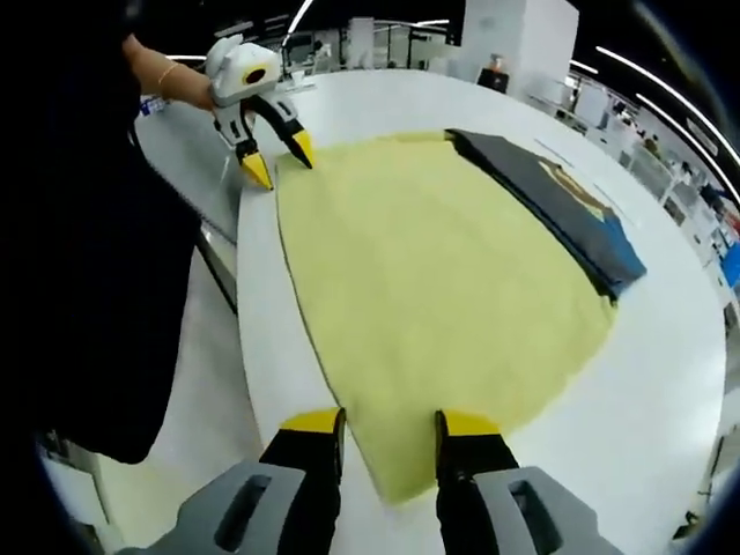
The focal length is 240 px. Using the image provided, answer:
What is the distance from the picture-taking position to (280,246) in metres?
0.188

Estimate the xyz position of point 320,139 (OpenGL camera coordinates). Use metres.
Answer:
(-0.094, 0.237, -0.306)

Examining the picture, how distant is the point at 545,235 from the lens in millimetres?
190

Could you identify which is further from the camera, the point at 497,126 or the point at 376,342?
the point at 497,126

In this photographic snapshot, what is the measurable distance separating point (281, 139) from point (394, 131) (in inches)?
6.84

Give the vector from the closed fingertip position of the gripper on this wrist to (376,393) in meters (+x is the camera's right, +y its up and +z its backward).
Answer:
(-0.015, 0.002, 0.000)

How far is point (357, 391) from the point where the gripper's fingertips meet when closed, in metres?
0.026

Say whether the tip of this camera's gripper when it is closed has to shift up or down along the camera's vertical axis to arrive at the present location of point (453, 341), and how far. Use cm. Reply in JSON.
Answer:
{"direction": "up", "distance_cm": 2.8}

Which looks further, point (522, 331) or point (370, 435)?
point (522, 331)

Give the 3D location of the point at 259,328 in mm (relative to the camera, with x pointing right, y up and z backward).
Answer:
(-83, -22, -150)

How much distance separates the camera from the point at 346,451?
0.111m

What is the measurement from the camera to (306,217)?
0.203 meters

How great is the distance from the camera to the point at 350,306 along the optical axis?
156mm

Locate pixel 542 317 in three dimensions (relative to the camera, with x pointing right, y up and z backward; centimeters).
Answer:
(11.2, -1.5, -14.6)

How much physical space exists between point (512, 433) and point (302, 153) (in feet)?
1.065

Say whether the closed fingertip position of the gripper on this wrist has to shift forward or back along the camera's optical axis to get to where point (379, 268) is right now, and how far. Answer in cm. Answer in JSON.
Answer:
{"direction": "forward", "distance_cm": 4.3}

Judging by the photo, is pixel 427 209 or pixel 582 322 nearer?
pixel 582 322

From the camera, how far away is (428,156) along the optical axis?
258 millimetres

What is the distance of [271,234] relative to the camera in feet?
0.644

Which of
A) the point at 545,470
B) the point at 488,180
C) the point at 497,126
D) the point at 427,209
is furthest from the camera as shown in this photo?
the point at 497,126

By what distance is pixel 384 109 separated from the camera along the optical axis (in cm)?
39.9

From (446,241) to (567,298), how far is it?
0.357 ft

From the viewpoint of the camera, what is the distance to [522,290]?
0.158 metres

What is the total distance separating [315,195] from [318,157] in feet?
0.295

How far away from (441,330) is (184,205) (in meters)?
0.228

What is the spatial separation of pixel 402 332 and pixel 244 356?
105 millimetres

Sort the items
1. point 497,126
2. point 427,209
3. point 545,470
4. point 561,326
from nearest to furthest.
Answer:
point 545,470 → point 561,326 → point 427,209 → point 497,126
